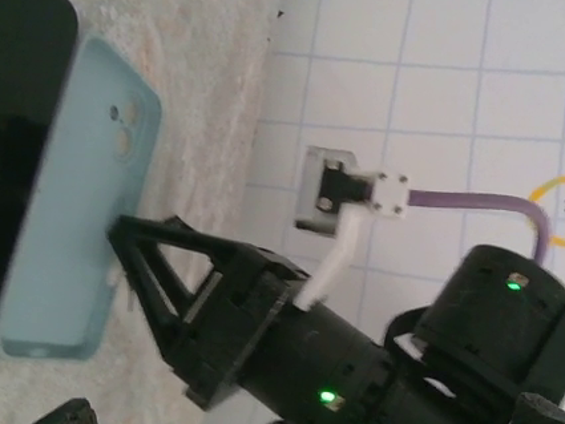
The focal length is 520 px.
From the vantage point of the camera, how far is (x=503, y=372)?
0.703ft

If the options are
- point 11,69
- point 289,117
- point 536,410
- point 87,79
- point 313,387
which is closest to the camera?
point 536,410

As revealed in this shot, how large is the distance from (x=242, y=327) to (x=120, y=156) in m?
0.126

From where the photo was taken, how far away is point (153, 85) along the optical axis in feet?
1.022

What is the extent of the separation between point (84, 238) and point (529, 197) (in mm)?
397

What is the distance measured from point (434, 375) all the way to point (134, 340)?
0.606 ft

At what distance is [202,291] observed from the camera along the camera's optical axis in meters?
0.237

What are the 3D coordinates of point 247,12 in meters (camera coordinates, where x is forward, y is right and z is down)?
(0.435, -0.028, -0.162)

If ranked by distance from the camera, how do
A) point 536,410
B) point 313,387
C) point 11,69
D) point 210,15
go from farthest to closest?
point 210,15, point 313,387, point 11,69, point 536,410

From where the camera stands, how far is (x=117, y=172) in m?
0.285

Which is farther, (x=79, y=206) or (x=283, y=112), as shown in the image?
(x=283, y=112)

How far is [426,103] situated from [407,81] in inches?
1.18

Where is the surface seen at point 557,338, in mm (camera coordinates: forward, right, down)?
(220, 120, 55)

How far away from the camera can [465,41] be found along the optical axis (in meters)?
0.526

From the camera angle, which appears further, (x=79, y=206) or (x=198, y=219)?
(x=198, y=219)

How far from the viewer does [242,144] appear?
45.9 centimetres

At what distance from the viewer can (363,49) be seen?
0.552m

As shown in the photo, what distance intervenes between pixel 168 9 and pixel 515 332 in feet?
0.852

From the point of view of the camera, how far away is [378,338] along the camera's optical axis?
0.490m

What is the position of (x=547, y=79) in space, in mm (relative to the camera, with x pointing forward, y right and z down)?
(500, 254, -127)

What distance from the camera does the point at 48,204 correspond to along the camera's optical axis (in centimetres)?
23.7

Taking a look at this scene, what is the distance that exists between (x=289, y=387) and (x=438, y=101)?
0.383 m

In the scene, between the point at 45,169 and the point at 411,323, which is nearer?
the point at 45,169
